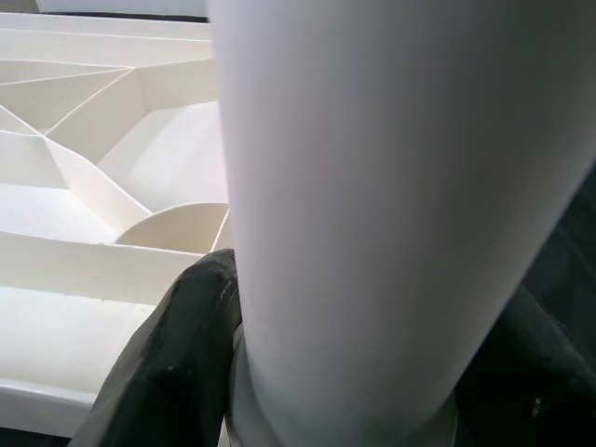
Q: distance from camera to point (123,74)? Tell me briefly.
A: 299mm.
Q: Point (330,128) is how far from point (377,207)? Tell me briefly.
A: About 11mm apart.
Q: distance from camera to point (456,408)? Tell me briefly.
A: It's 64mm away.
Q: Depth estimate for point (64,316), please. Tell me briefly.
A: Maybe 151mm.
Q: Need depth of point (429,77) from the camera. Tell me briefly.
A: Roughly 39mm.
